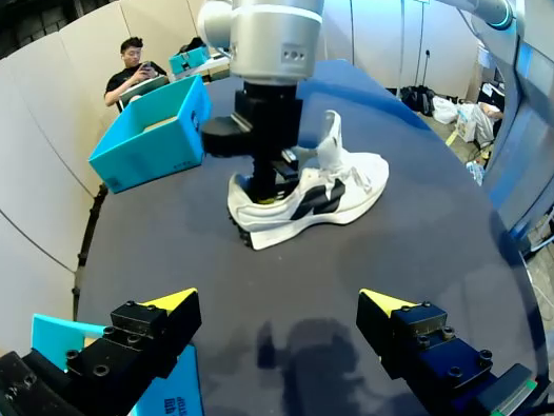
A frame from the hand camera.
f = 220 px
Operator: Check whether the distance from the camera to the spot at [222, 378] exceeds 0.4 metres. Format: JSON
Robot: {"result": false}
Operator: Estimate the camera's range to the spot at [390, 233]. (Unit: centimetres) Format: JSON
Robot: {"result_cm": 34.0}
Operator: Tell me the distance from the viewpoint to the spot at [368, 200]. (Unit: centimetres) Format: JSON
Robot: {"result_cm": 35.0}
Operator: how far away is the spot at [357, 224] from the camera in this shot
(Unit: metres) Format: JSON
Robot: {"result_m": 0.361}
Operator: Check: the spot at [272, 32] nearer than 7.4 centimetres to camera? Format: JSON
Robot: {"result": false}
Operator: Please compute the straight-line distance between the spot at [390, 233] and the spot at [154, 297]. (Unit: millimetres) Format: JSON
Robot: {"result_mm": 424}
